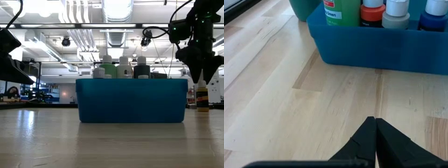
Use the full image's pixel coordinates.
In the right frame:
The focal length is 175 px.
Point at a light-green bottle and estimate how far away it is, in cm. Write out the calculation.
Location: (342, 9)
Opposite edges: (324, 11), (359, 11)
Size in the image = 359 - 324 = 35 px
Real size: about 4.6 cm
Distance = focal length * real size / size in the image = 175 * 4.6 / 35 = 23.0 cm
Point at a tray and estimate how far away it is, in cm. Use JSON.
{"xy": [411, 47], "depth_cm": 22.0}
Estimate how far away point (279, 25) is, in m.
0.369
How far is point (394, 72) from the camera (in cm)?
25.9
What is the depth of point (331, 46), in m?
0.244
